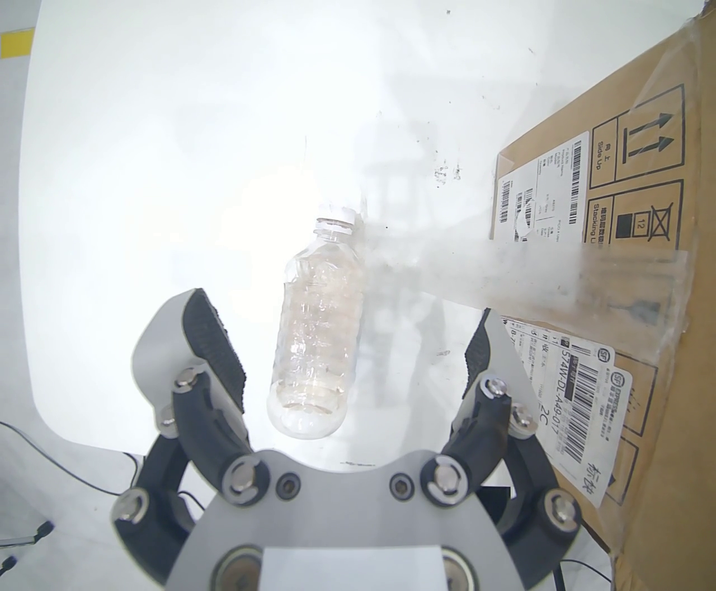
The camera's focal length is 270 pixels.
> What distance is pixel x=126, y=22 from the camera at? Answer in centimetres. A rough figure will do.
It's roughly 21cm from the lens.
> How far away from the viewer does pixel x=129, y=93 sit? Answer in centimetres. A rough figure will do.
Its depth is about 22cm.
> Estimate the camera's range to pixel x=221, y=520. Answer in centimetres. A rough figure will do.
Somewhere near 6cm.
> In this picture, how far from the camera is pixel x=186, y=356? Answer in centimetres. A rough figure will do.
It's roughly 8cm from the lens.
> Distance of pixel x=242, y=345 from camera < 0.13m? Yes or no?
no
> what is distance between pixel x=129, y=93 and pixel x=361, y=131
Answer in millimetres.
It comes to 209mm.
